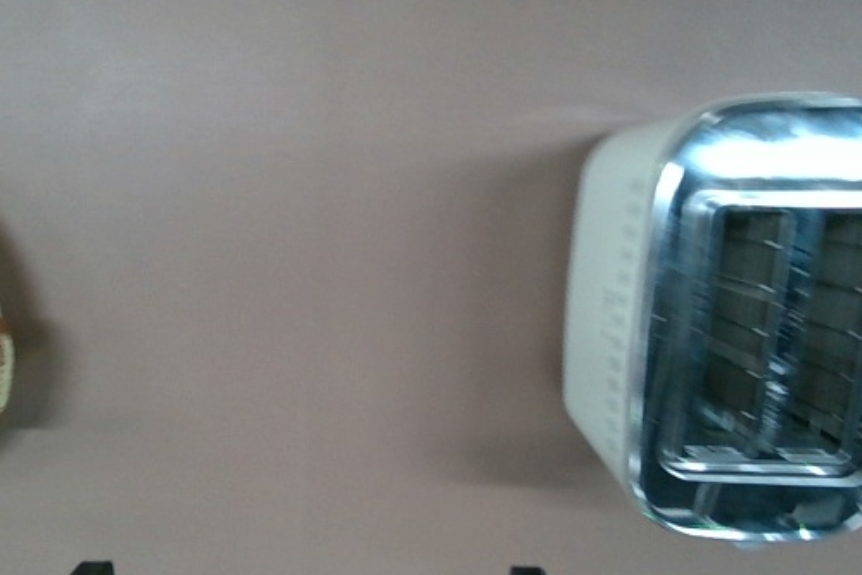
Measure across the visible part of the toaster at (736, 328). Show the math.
Actual span ≈ 24.9 cm
Edges: (736, 101), (736, 541)
Span in the image = 541 − 101 = 440 px
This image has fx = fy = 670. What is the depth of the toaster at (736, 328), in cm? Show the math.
Depth = focal length × actual span / span in the image = 670 × 24.9 / 440 = 37.9 cm
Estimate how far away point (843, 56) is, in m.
0.503
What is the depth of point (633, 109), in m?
0.518
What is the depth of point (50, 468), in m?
0.604
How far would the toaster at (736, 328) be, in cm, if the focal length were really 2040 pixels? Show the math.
Depth = focal length × actual span / span in the image = 2040 × 24.9 / 440 = 115.4 cm
